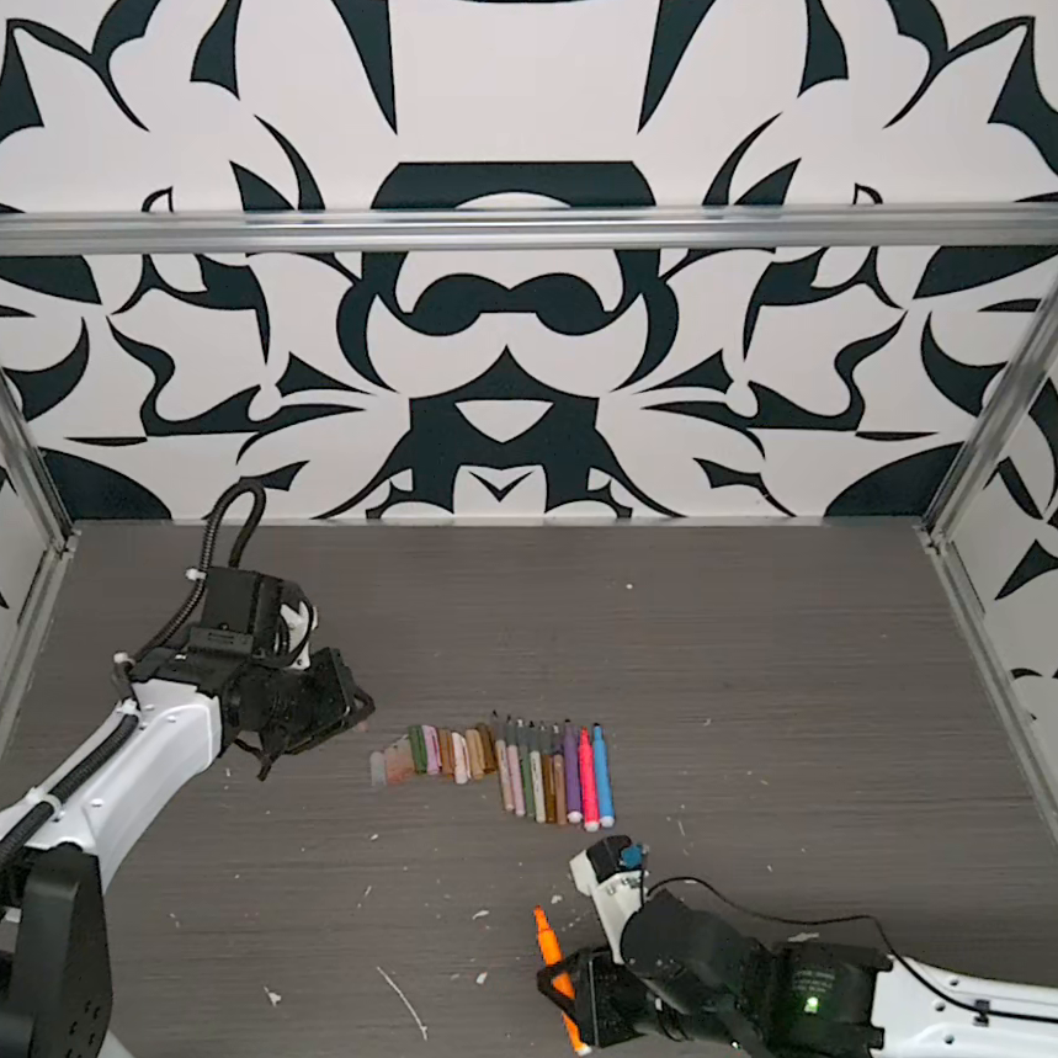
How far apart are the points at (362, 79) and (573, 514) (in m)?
0.599
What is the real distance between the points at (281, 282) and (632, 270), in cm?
38.3
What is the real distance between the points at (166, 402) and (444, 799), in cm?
58.3
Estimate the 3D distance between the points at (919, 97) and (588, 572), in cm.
61.2
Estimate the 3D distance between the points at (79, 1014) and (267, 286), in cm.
78.5
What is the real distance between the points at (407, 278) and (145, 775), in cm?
66.3
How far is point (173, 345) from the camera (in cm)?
107.4
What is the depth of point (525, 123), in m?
0.891
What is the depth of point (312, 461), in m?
1.203
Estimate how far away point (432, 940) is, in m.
0.882
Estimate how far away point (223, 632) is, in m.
0.714
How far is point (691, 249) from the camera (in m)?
0.998
